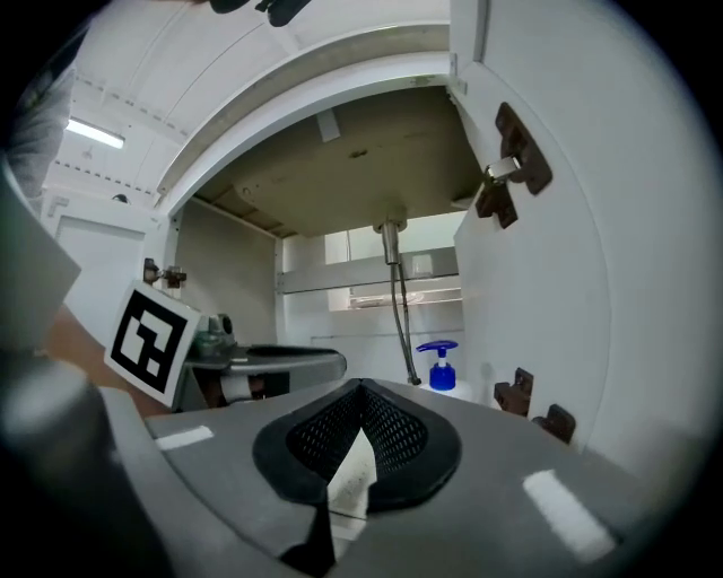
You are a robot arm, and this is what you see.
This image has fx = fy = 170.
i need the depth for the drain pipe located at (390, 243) about 33.5 centimetres
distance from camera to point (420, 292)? about 66.2 centimetres
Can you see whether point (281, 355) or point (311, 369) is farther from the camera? point (281, 355)
